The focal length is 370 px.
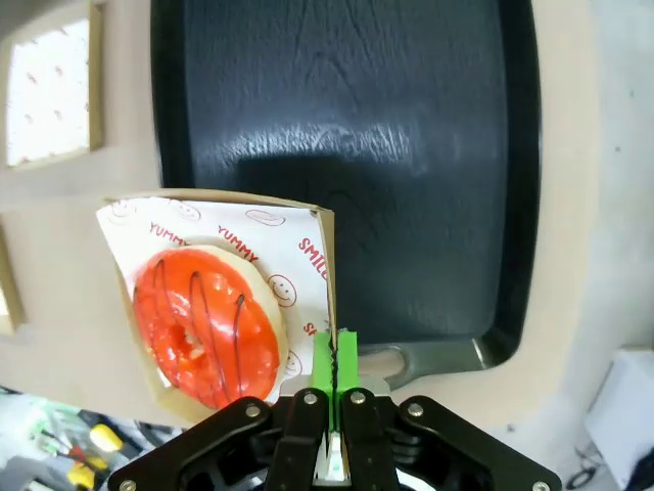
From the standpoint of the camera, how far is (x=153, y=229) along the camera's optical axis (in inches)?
6.34

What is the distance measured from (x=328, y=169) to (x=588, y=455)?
7.597 feet

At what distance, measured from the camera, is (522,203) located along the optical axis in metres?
0.26

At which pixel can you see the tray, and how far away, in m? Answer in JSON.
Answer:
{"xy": [410, 152], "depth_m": 0.269}

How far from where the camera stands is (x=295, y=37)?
0.24 meters

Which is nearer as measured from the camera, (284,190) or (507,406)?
(284,190)

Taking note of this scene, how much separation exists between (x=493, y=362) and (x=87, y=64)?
0.44 metres

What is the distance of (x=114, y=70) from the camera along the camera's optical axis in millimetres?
261

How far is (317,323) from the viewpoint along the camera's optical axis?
164 millimetres

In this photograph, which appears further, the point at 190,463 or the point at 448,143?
the point at 448,143

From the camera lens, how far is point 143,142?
0.924 ft

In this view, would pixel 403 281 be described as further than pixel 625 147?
No

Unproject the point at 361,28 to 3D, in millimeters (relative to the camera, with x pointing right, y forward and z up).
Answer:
(25, 241, 168)

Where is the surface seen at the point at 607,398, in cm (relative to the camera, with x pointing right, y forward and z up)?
(131.1, 129.5, -67.6)

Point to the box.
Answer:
(329,271)

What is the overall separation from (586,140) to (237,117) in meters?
0.29

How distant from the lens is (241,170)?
0.28 metres

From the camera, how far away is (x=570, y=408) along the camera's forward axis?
139.9cm

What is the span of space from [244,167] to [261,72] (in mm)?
75
